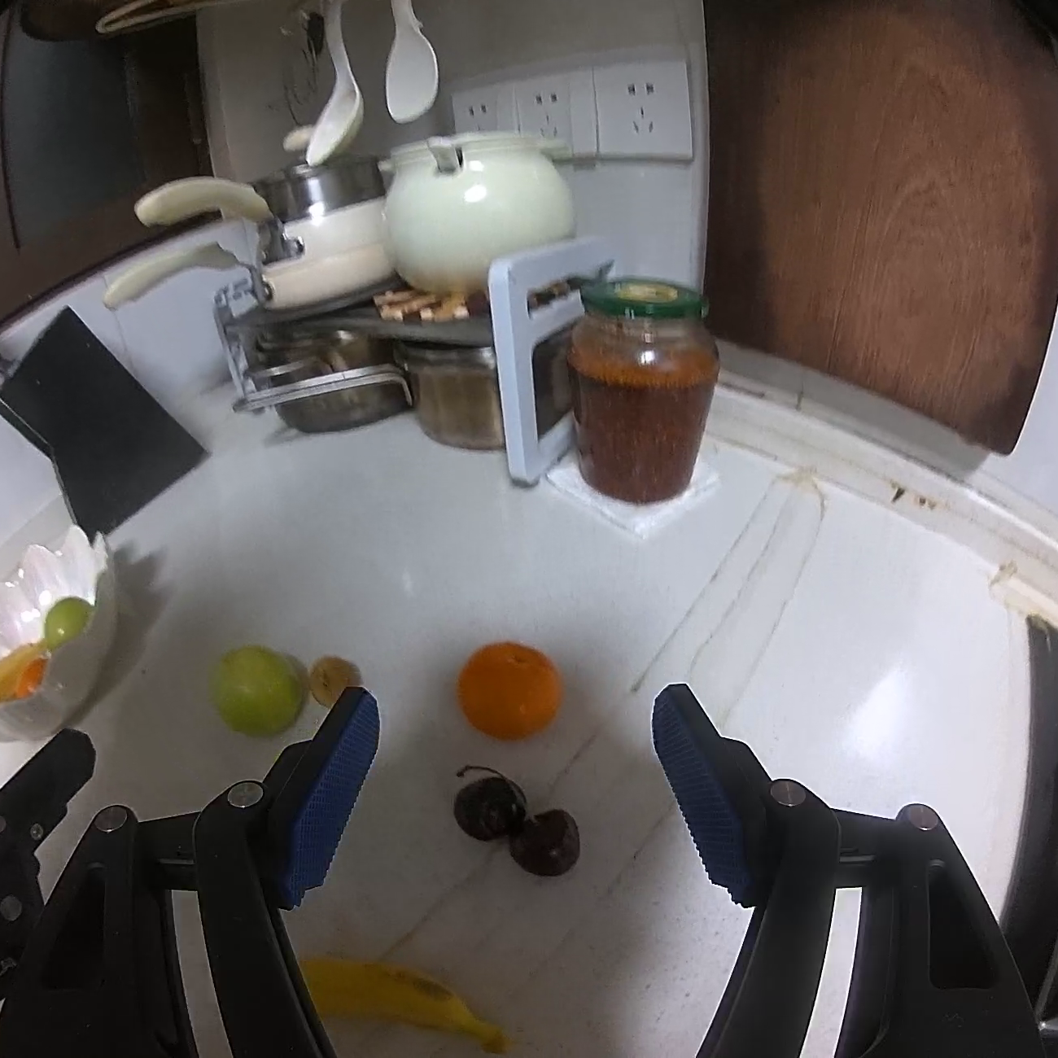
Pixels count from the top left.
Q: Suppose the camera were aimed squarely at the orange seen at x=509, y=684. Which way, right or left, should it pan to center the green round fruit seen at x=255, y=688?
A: left
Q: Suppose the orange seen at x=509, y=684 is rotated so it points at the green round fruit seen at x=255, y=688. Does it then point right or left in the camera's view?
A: left
